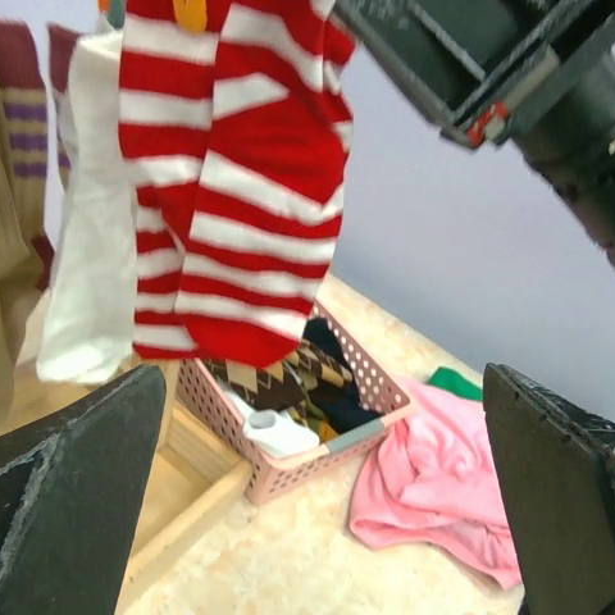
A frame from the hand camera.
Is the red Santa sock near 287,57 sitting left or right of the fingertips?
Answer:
Left.
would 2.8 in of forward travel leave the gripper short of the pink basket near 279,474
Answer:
Yes.
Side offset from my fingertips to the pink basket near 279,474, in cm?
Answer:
Left by 4.1 cm.
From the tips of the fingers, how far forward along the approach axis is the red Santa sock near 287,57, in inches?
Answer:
Approx. 6.3 in.
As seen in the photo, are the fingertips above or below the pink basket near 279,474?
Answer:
Above.
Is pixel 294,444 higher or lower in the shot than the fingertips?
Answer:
Lower.
